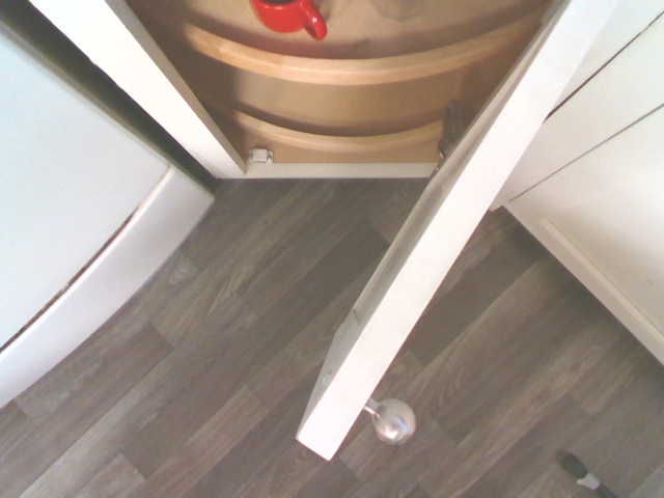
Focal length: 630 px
- floor pixel: [228, 342]
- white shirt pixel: can't see any white shirt
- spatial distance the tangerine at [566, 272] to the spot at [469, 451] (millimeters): tangerine not visible
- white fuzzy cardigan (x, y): not found
